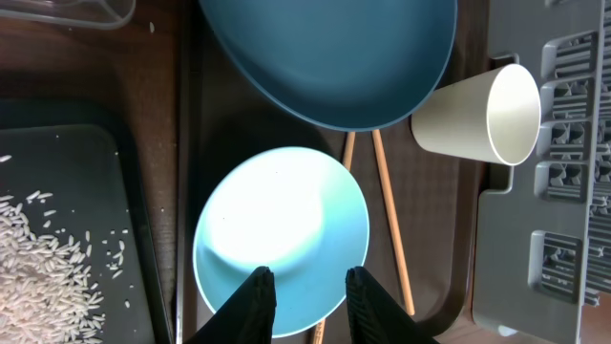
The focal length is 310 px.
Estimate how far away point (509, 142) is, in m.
0.256
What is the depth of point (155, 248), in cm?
19.9
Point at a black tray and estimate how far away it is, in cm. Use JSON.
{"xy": [67, 141], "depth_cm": 17.2}
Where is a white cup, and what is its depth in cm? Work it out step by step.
Location: (475, 122)
Opposite edges: (469, 157), (483, 73)
Span in the image = √((483 − 469)² + (157 − 73)²) = 85 px
True span ≈ 6.5 cm
Depth = focal length × true span ÷ span in the image = 310 × 6.5 ÷ 85 = 23.7 cm
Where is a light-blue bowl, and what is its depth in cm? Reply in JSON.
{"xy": [284, 219], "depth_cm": 23.5}
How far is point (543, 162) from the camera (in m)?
0.307
